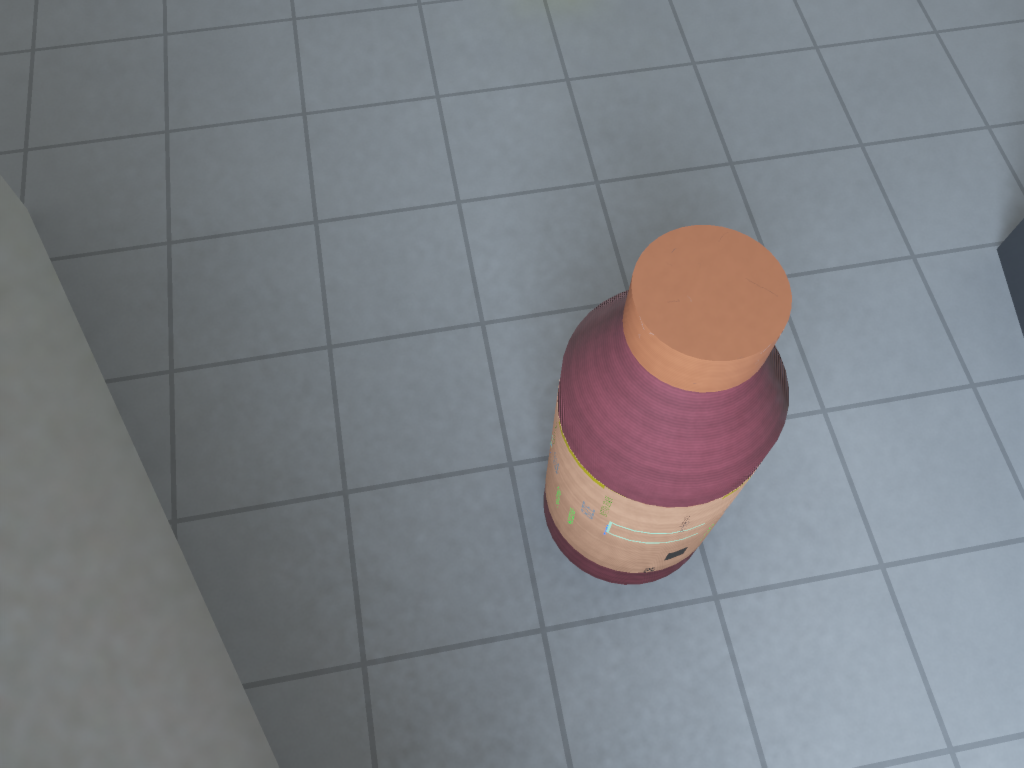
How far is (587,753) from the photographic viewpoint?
24.5 cm

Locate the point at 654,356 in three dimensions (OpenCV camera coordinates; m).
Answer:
(0.027, -0.005, 0.165)

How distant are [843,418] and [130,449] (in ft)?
0.754

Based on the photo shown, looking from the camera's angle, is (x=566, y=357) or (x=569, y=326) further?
(x=569, y=326)

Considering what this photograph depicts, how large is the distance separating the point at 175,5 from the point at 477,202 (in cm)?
16.5

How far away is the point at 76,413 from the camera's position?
228 mm

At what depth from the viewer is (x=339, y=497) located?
27.6cm

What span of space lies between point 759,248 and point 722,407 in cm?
3.2

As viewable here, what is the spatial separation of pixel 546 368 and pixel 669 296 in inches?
5.34

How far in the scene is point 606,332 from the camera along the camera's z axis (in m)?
0.185

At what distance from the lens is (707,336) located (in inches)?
6.30

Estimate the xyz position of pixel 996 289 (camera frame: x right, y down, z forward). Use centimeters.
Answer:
(17.3, -3.4, 31.4)

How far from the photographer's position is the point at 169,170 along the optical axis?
0.332m

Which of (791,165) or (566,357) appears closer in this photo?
(566,357)

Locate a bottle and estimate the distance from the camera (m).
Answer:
(667, 404), 0.175 m

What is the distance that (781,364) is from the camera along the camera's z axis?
0.639 ft

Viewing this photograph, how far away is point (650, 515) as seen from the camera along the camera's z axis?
205 mm

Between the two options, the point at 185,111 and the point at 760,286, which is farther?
the point at 185,111
